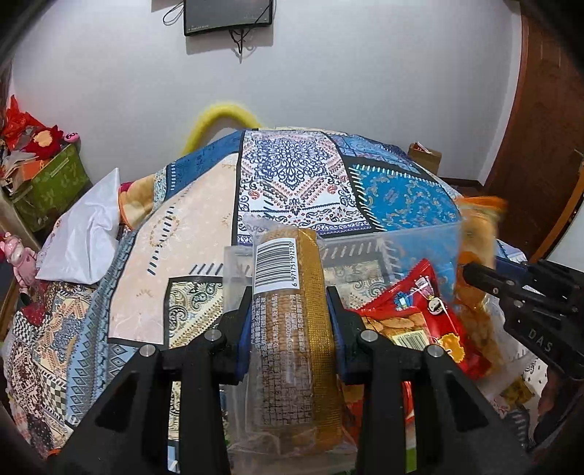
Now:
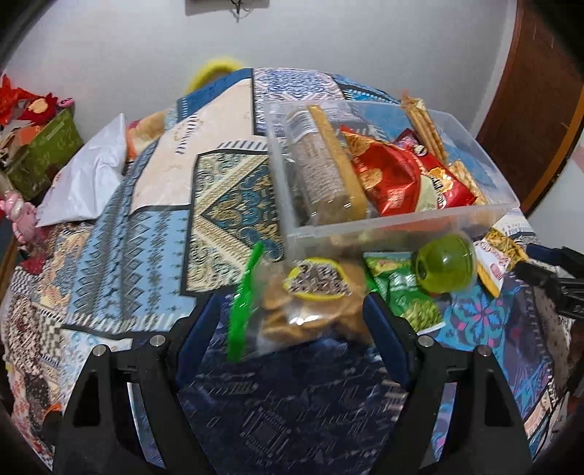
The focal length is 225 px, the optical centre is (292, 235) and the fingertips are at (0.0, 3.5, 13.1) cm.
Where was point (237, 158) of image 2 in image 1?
[211, 288]
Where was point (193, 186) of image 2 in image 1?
[166, 324]
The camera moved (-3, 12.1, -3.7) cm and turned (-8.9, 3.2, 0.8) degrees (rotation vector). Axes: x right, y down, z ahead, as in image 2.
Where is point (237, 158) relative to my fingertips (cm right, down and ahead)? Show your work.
In image 1: (211, 288)
Lens distortion: too large to triangulate
Depth by eye ~ 26.6 cm
Right of the camera ~ -7.0 cm
Down from the camera ~ -9.8 cm
Offset = (right, down, depth) - fingertips = (-7.0, -9.8, 26.6) - (0.0, 3.5, 13.1) = (-7.0, -13.3, 13.5) cm
Between the fingers? no
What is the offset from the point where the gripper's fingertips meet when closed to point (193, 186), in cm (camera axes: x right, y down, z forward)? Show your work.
In image 1: (166, 324)
Lens distortion: too large to triangulate
Depth by eye ~ 24.0 cm
Right of the camera ~ -11.5 cm
Down from the camera ~ -5.7 cm
Offset = (right, down, depth) - fingertips = (-11.5, -5.7, 24.0) - (0.0, 3.5, 13.1) = (-11.5, -9.2, 10.9) cm
Between the fingers? no
